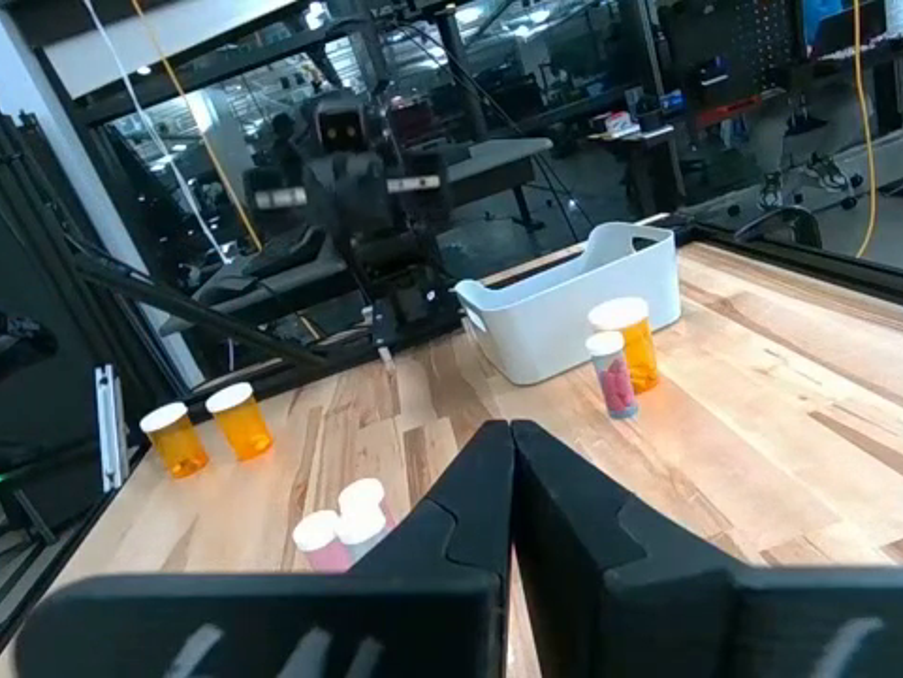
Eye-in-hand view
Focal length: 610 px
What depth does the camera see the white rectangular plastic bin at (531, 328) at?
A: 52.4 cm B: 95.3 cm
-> A
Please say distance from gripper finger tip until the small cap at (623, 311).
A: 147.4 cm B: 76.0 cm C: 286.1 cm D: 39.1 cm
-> D
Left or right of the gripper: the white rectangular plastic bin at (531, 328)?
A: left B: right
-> B
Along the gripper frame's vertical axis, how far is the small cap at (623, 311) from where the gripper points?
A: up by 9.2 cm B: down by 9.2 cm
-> B
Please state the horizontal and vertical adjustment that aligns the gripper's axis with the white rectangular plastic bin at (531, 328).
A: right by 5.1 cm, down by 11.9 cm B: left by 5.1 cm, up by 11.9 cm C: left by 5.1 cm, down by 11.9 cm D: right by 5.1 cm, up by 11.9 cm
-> A
